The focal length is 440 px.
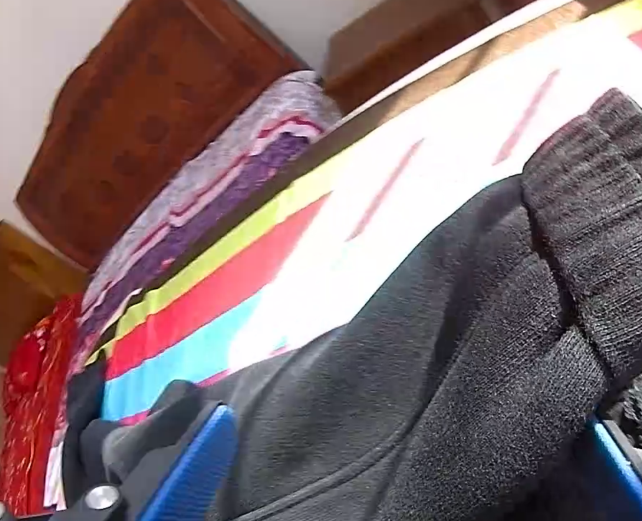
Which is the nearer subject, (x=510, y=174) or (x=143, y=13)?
(x=510, y=174)

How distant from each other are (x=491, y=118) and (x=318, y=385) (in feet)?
0.67

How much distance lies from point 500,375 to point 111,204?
1943 mm

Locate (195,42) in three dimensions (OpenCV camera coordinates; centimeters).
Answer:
(-43.3, -70.2, 127.7)

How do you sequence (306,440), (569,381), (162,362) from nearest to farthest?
(569,381) → (306,440) → (162,362)

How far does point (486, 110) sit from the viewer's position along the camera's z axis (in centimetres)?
27.5

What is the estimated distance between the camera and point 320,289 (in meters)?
0.30

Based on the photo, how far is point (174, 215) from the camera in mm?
1437

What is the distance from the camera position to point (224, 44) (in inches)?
50.33

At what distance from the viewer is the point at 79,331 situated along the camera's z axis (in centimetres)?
183.1

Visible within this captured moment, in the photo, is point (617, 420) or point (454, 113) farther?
point (454, 113)

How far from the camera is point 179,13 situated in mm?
1210

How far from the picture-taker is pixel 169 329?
469 millimetres

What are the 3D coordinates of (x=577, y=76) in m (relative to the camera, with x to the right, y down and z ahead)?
(0.158, -0.122, 0.230)

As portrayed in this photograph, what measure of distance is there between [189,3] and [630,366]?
1.47 meters

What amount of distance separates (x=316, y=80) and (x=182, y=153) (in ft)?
1.95

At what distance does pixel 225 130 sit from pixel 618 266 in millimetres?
1530

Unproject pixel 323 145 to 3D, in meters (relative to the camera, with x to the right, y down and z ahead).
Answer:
(0.000, -0.109, 0.412)

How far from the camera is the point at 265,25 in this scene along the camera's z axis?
1319 millimetres

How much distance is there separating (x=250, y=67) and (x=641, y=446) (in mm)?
1443

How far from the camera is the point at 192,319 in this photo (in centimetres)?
43.5

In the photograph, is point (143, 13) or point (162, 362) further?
point (143, 13)

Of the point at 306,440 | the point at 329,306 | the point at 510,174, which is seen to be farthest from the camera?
the point at 329,306
